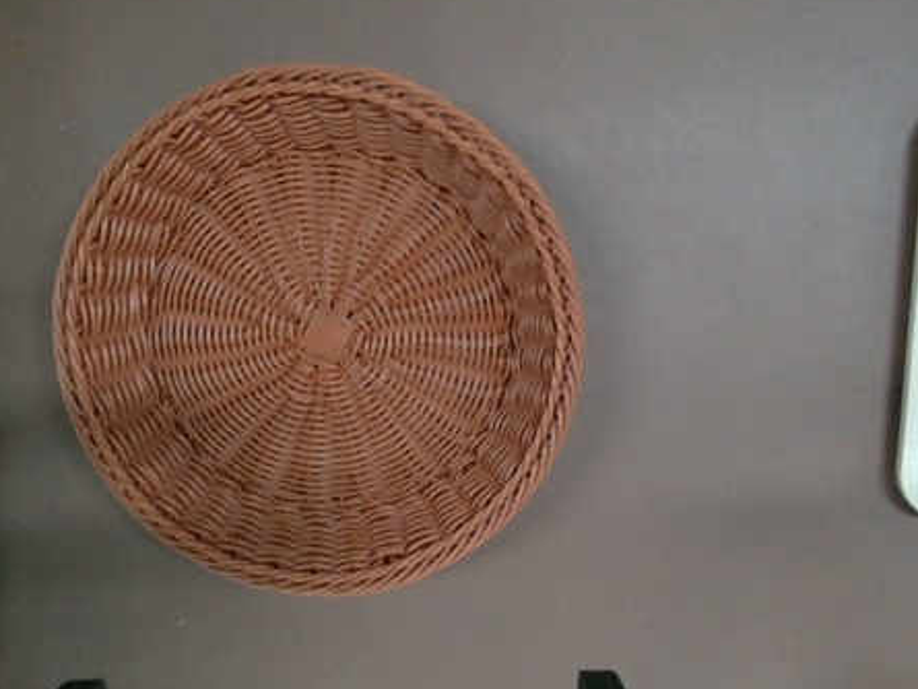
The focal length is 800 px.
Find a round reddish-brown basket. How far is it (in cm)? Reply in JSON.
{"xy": [316, 306], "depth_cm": 48.1}
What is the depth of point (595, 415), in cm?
50.7
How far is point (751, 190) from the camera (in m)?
0.485
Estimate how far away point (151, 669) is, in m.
0.530
